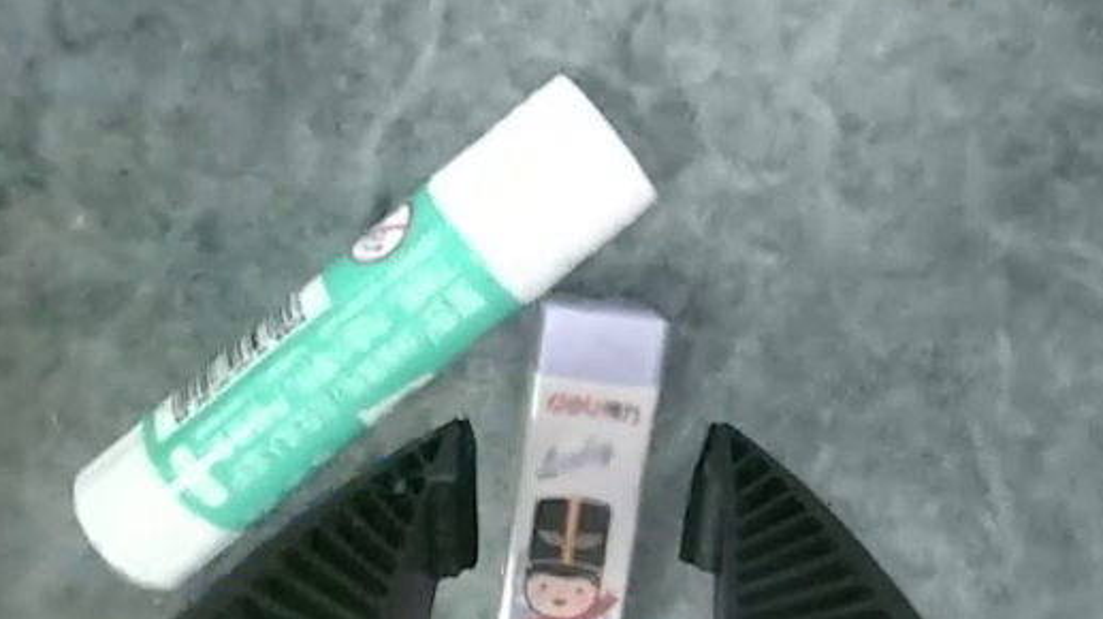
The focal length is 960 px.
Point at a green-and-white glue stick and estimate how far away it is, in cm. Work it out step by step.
Location: (549, 184)
Endpoints: (99, 550), (615, 132)
Span in the image = √((615 − 99)² + (550 − 132)²) = 664 px
Actual span ≈ 8.1 cm
Distance from the camera = focal length × actual span ÷ span in the image = 960 × 8.1 ÷ 664 = 11.7 cm
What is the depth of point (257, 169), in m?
0.13
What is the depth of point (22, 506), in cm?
13.7
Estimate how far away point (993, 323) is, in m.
0.13
